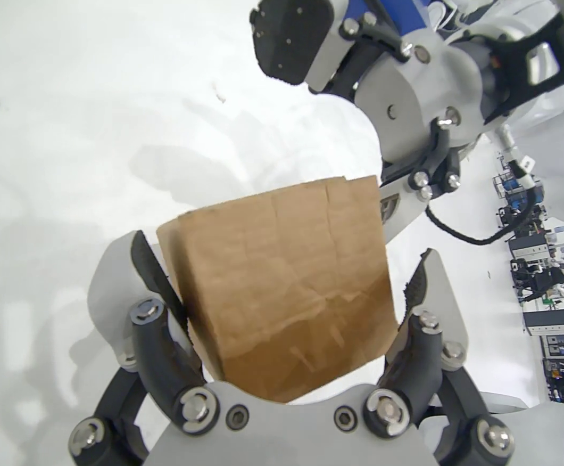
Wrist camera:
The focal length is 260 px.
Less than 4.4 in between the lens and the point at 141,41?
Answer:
nope
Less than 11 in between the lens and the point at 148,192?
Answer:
yep
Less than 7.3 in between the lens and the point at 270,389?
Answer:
yep
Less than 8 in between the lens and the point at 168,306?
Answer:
yep
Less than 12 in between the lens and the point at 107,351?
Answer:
yep
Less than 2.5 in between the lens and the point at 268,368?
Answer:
nope
